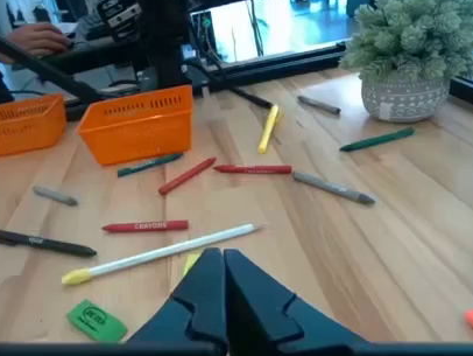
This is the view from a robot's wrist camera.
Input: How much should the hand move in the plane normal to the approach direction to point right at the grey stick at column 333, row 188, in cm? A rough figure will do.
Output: Right 13 centimeters / down 6 centimeters.
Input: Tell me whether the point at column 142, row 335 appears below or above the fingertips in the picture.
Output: Below.
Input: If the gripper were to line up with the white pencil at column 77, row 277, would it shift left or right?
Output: Left.
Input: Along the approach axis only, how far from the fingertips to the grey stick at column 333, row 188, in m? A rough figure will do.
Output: 0.25 meters.
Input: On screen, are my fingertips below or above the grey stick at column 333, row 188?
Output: Below.
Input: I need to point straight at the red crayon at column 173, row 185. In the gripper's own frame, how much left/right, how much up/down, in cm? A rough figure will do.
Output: Left 3 centimeters / down 8 centimeters.
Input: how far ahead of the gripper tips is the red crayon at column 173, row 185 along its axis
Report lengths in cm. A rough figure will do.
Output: 31 centimeters.
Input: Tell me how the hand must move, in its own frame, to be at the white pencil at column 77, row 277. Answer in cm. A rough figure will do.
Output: Left 10 centimeters / down 12 centimeters / forward 18 centimeters.
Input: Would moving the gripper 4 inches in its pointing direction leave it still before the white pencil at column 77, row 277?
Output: Yes.
